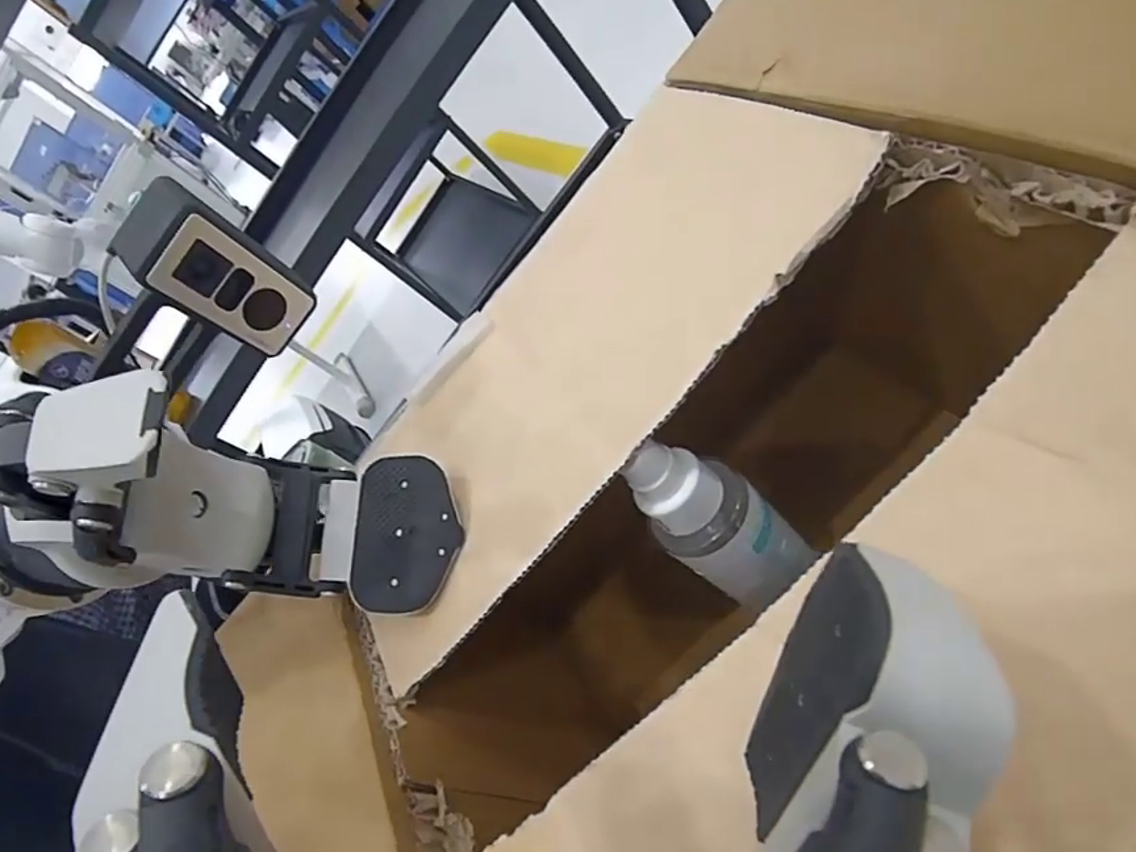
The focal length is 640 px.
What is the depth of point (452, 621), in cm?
21.9
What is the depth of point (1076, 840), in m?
0.092
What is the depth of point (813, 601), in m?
0.098
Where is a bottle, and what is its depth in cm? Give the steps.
Pixel: (718, 521)
Edge pixels: (673, 558), (750, 482)
Size in pixels = √((750 - 673)² + (558 - 482)²) = 108 px
Real size ≈ 3.8 cm
Distance from the camera = focal length × real size / size in pixels = 640 × 3.8 / 108 = 22.5 cm
